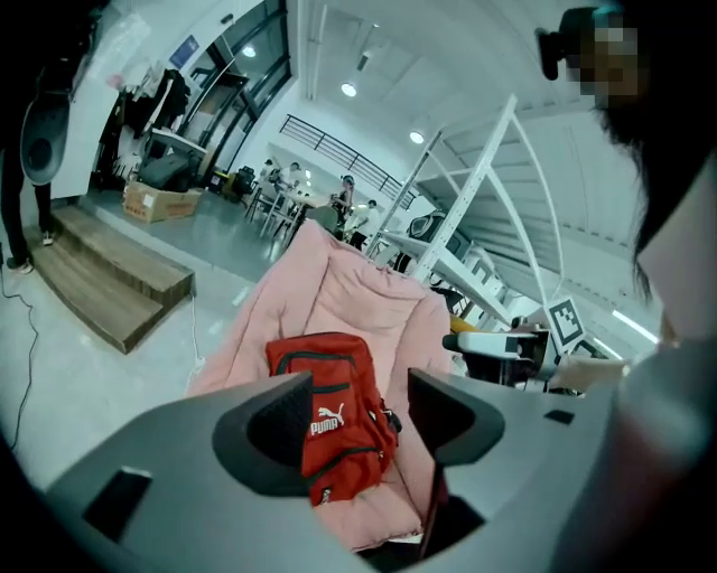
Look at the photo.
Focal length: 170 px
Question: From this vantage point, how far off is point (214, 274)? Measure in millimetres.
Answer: 960

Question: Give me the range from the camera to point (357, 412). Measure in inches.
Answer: 13

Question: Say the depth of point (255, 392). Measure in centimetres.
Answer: 7

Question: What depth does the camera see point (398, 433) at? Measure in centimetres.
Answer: 38

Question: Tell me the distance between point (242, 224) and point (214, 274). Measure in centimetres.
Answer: 189

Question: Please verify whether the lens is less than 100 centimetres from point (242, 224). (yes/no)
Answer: no

